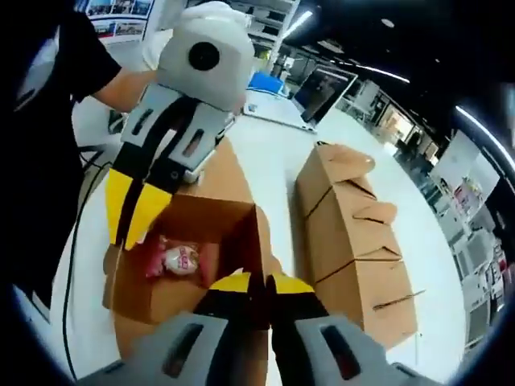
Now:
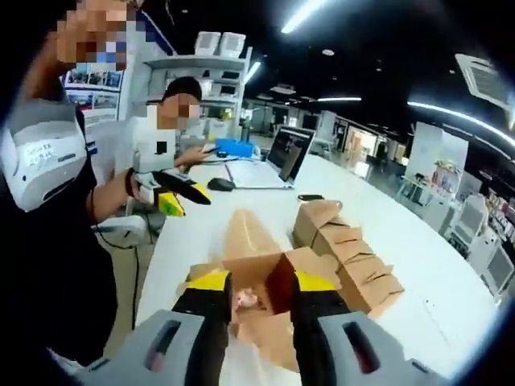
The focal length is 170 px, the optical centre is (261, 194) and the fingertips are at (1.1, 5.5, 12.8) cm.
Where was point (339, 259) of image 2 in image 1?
[352, 245]
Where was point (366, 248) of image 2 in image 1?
[392, 241]
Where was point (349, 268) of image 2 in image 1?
[360, 269]
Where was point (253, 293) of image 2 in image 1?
[193, 257]
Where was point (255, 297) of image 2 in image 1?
[192, 266]
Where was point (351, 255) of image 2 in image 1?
[370, 246]
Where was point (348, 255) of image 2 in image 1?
[366, 244]
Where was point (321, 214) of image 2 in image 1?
[341, 165]
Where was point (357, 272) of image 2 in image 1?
[370, 282]
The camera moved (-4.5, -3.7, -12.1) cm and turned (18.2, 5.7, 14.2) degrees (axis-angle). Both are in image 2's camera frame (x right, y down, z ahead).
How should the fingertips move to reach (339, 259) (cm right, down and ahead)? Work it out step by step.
Match in image 1: (352, 245)
Lens distortion: too large to triangulate
Depth by eye ≈ 24.5 cm
Right of the camera ≈ 13.0 cm
Down from the camera ≈ 10.8 cm
Offset = (right, down, depth) - fingertips = (13.0, 10.8, 24.5) - (1.1, 5.5, 12.8) = (11.9, 5.3, 11.7) cm
Is that point where the fingertips would close? no
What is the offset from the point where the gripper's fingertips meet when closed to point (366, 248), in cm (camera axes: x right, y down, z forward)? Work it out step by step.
Match in image 1: (392, 241)
Lens distortion: too large to triangulate
Depth by eye ≈ 26.8 cm
Right of the camera ≈ 20.1 cm
Down from the camera ≈ 10.3 cm
Offset = (right, down, depth) - fingertips = (20.1, 10.3, 26.8) - (1.1, 5.5, 12.8) = (19.0, 4.8, 14.0) cm
Is that point where the fingertips would close? no
